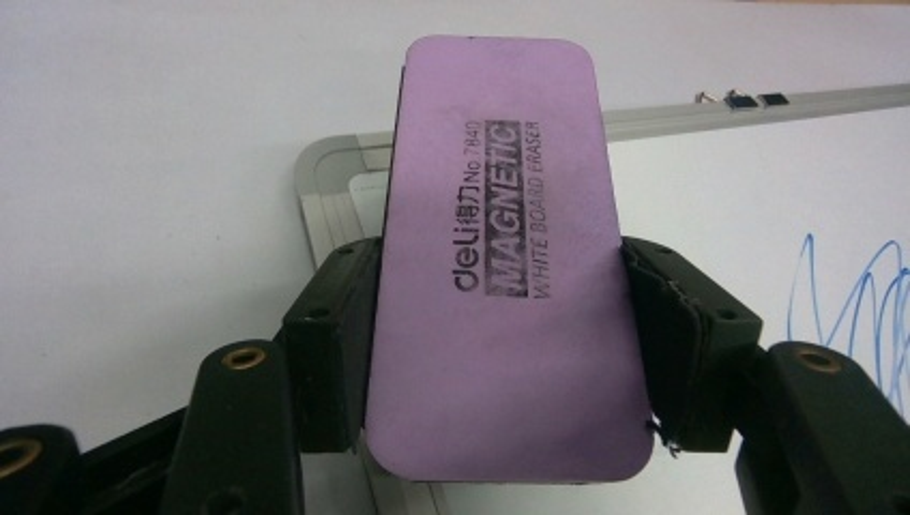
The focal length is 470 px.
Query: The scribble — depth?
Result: 186 millimetres.
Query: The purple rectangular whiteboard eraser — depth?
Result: 80 millimetres.
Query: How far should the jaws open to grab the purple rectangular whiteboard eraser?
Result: Around 46 millimetres, I'd say.
